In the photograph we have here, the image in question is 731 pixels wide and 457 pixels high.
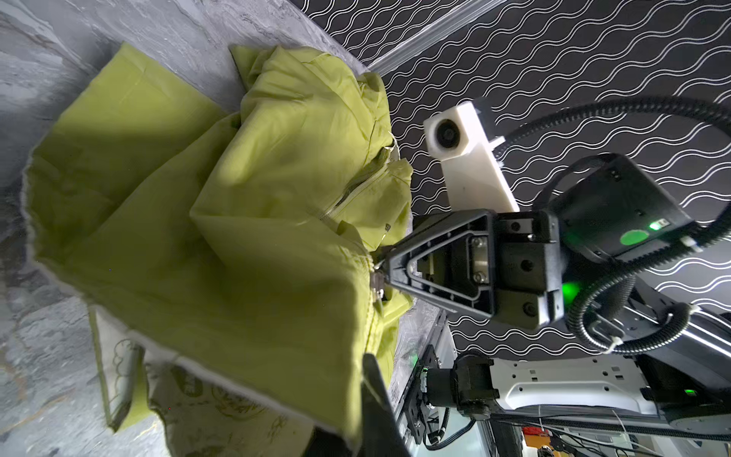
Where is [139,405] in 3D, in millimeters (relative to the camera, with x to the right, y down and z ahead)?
(-143, 116, 166)

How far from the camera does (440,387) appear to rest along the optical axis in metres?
0.487

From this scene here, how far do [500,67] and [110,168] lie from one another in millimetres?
799

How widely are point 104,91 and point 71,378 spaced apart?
175 mm

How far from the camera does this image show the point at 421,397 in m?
0.485

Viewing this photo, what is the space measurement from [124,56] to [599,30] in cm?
85.1

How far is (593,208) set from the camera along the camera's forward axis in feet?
0.604

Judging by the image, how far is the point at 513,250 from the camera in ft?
0.526

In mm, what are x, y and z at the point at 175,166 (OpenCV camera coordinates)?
(-146, -36, 202)

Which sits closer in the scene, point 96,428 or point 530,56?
point 96,428

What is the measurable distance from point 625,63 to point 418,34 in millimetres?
476

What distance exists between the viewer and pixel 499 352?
70.3 centimetres

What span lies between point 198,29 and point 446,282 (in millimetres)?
354

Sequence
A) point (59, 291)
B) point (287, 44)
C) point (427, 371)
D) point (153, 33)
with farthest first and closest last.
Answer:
point (427, 371)
point (287, 44)
point (153, 33)
point (59, 291)

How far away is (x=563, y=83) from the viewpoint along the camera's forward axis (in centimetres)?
60.2

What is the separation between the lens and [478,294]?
0.158m

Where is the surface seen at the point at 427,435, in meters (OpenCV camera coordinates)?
(0.124, 0.374, 0.463)

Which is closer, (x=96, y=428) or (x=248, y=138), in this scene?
(x=96, y=428)

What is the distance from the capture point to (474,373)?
456mm

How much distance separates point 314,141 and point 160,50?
0.162m

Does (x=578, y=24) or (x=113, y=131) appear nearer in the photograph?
(x=113, y=131)

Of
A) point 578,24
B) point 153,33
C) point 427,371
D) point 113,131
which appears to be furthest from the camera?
point 578,24

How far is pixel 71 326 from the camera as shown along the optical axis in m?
0.154
